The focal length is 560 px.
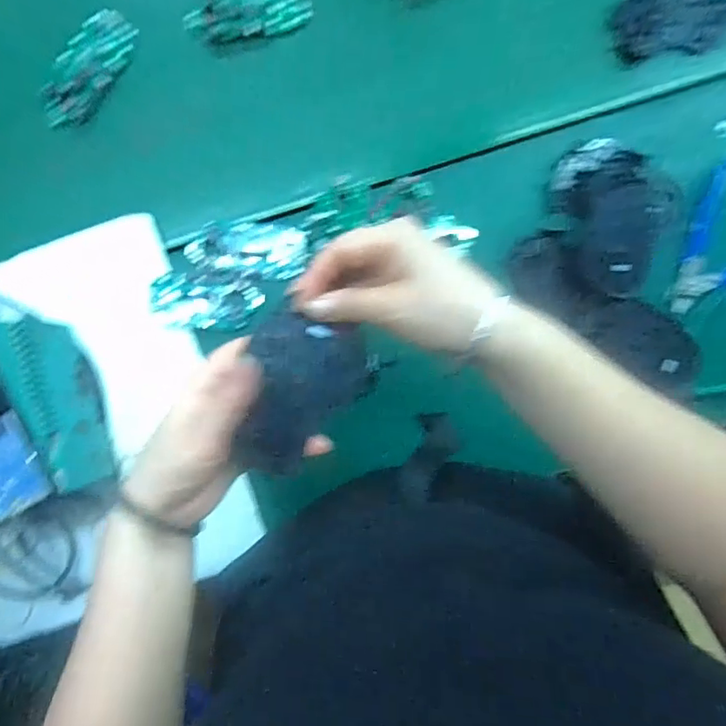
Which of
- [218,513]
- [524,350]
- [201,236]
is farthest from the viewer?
[218,513]

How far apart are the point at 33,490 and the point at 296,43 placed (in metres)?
0.433

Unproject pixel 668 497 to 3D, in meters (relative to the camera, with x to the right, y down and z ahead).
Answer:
(0.162, 0.075, 0.308)

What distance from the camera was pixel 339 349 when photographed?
50.4cm

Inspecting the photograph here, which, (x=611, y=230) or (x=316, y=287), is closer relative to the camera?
(x=316, y=287)

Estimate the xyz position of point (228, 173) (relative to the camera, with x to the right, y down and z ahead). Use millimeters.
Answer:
(-124, -164, 518)

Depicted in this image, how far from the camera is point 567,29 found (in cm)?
53.6

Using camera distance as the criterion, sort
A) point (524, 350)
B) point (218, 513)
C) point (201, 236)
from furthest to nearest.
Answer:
point (218, 513) > point (201, 236) > point (524, 350)

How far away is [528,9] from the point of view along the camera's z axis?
53.5 centimetres

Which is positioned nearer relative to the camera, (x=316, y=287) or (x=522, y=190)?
(x=316, y=287)

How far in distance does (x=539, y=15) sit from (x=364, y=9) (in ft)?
0.491

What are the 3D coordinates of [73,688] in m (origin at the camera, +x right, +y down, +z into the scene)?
(-0.167, 0.188, 0.290)

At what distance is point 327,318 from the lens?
0.347 m

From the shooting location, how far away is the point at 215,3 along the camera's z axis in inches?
20.24

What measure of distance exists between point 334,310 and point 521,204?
26.5 centimetres

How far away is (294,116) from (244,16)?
3.63 inches

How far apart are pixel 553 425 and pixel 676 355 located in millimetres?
267

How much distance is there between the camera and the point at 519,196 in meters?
0.529

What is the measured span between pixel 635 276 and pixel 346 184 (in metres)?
0.267

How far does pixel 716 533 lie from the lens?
30.0 cm

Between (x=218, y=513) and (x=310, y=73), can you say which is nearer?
(x=310, y=73)

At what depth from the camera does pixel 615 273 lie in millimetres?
526

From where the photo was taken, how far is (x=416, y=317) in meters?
0.324
